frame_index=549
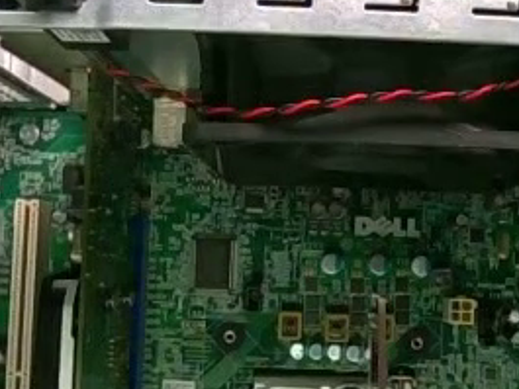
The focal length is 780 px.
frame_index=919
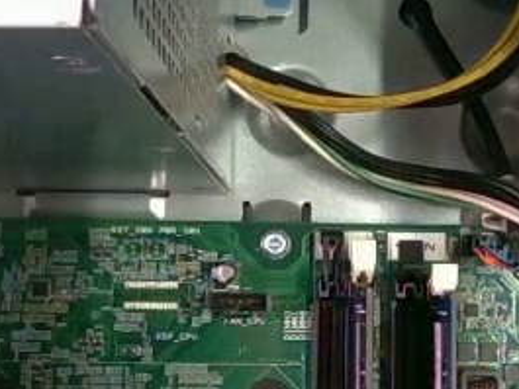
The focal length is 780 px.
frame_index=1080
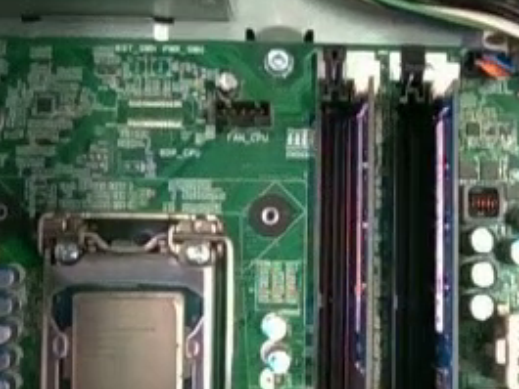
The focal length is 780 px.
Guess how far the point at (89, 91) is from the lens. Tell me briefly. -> The camera is 22.5 cm from the point at (89, 91).
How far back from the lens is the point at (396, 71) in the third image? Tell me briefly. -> Roughly 22.0 cm from the viewpoint.
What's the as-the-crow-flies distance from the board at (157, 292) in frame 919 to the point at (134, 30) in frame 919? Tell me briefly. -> Around 12.8 cm.
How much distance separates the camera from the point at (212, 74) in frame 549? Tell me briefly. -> Its depth is about 17.9 cm.
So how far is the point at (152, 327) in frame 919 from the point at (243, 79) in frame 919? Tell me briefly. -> About 7.3 cm.
